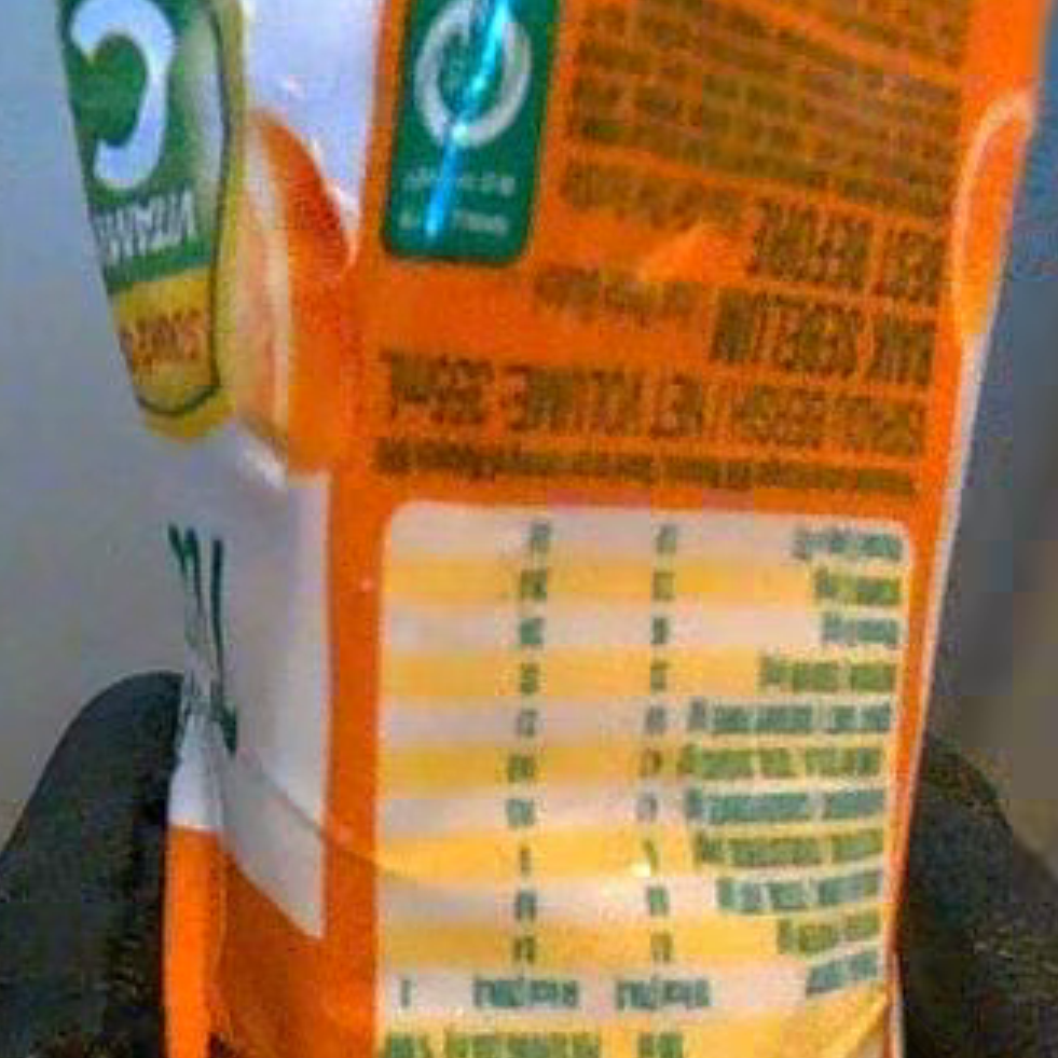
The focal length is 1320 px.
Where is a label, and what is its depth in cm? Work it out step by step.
Location: (639, 710)
Edges: (384, 878), (886, 892)
Size in the image = sqrt((886 - 384)^2 + (892 - 878)^2) = 502 px
True size ≈ 2.4 cm
Distance = focal length * true size / size in the image = 1320 * 2.4 / 502 = 6.3 cm
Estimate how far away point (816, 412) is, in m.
0.06
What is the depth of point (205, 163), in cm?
6.1
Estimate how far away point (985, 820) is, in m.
0.07
